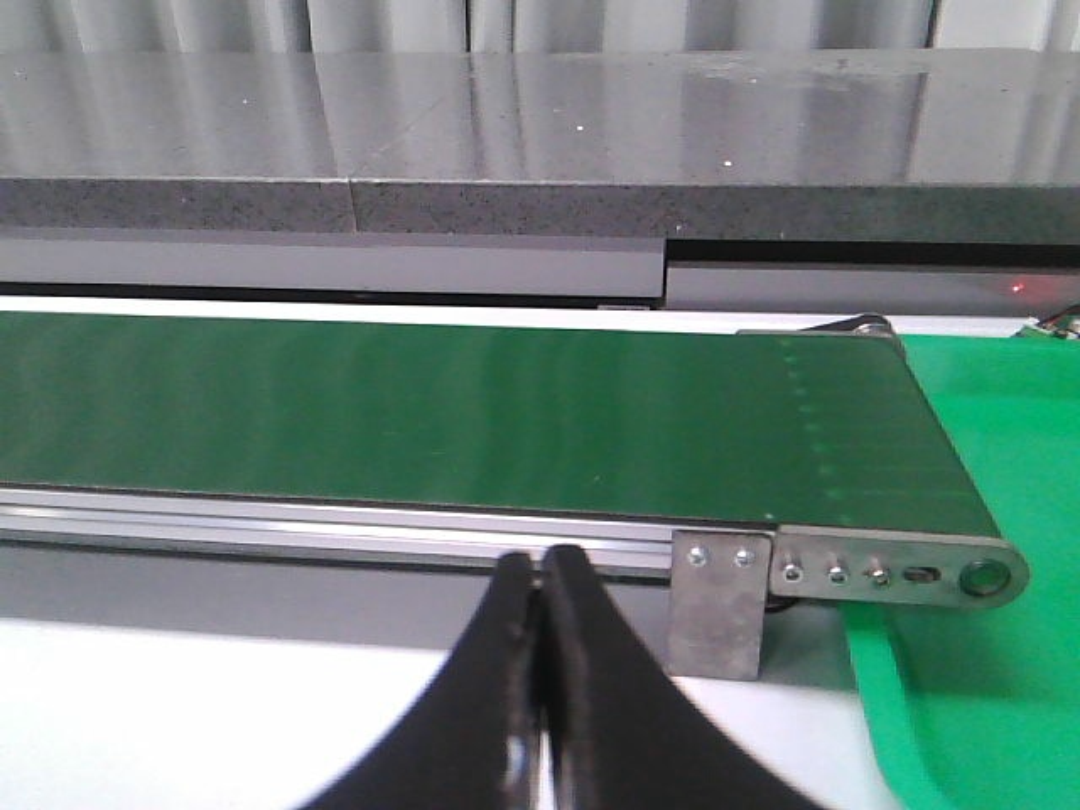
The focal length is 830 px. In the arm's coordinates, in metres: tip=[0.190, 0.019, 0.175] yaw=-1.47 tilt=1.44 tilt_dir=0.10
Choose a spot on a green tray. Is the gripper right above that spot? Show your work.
Green tray: at (969, 692)
Spot straight below the gripper: below the picture
Error right in the picture ≈ 0.151 m
Error up in the picture ≈ 0.129 m
Picture right, in the arm's axes = (cos(yaw), sin(yaw)) = (cos(-1.47), sin(-1.47)) = (0.101, -0.995)
Picture up, in the arm's axes = (-sin(yaw), cos(yaw)) = (0.995, 0.101)
Move = error right * picture right + error up * picture up = 0.151 * (0.101, -0.995) + 0.129 * (0.995, 0.101) = (0.144, -0.137) m
New position = tip + move = (0.190, 0.019) + (0.144, -0.137) = (0.334, -0.118) m
Distance to move = sqrt(0.144^2 + (-0.137)^2) = 0.199 m
Lined up (within 0.02 m)? 0.199 >= 0.02, so no
